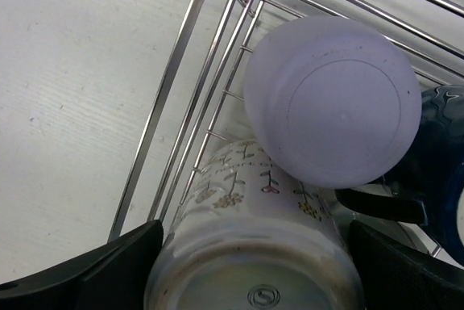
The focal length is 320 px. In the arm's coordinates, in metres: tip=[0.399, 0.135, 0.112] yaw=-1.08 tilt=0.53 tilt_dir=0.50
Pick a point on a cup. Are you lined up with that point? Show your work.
Cup: pixel (254, 274)
Where the gripper would land: (249, 204)
Error right in the picture ≈ 0.002 m
Error up in the picture ≈ 0.004 m
Picture right, in the arm's axes = (cos(yaw), sin(yaw)) = (cos(-1.08), sin(-1.08)) = (0.471, -0.882)
Picture up, in the arm's axes = (-sin(yaw), cos(yaw)) = (0.882, 0.471)
Move = error right * picture right + error up * picture up = 0.002 * (0.471, -0.882) + 0.004 * (0.882, 0.471) = (0.004, 0.000) m
Goal = tip + move = (0.399, 0.135) + (0.004, 0.000) = (0.403, 0.135) m
Length of the move = sqrt(0.004^2 + 0.000^2) = 0.004 m
Lined up (within 0.02 m)? 0.004 < 0.02, so yes
